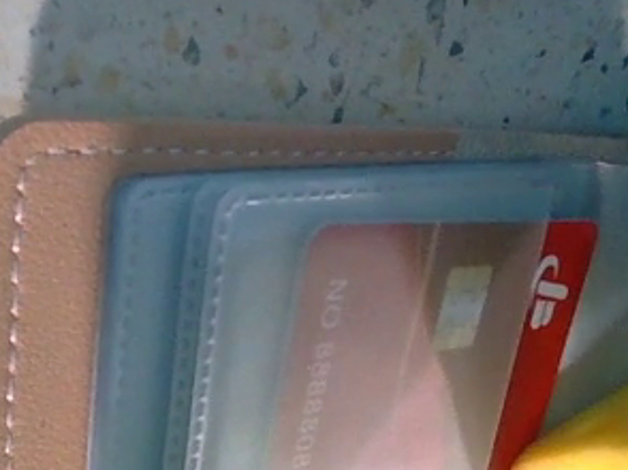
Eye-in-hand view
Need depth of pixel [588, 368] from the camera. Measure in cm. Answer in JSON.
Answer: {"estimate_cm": 13.2}
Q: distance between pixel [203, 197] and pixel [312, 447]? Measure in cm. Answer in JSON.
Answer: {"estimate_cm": 3.6}
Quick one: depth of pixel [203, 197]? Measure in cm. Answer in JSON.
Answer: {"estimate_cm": 8.3}
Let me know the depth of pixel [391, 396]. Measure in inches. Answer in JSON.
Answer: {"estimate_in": 4.2}
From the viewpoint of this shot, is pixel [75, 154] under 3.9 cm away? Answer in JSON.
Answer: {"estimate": false}
